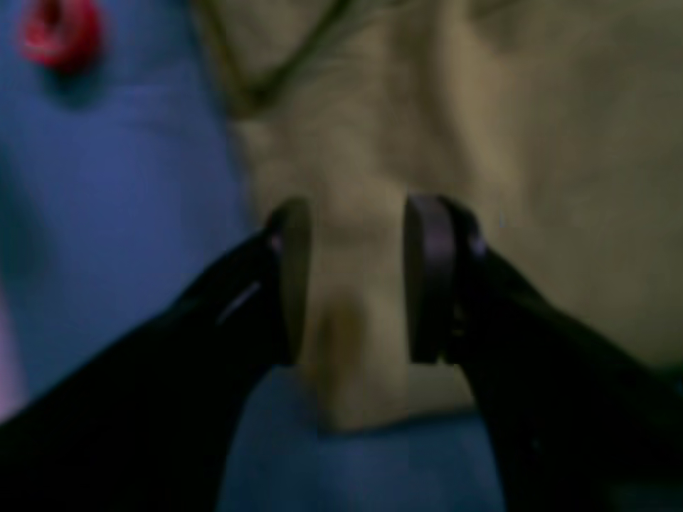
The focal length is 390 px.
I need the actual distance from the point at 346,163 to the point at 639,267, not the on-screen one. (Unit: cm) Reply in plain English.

A string stretched from the point at 346,163 to the point at 639,267 would measure 11.8 cm.

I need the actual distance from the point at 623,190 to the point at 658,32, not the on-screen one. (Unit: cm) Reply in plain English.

A string stretched from the point at 623,190 to the point at 658,32 would measure 5.8 cm.

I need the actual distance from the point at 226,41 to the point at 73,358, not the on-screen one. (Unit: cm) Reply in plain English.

A string stretched from the point at 226,41 to the point at 73,358 would measure 18.6 cm.

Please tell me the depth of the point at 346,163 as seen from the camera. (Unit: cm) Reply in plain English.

The point at 346,163 lies at roughly 16.9 cm from the camera.

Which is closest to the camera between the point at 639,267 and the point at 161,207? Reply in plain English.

Of the two, the point at 639,267 and the point at 161,207, the one nearest the camera is the point at 639,267.

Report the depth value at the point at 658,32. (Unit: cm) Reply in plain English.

The range from the camera to the point at 658,32 is 12.9 cm.

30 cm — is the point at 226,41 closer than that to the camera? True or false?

True

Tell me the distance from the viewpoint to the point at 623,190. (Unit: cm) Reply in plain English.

The camera depth at the point at 623,190 is 13.1 cm.

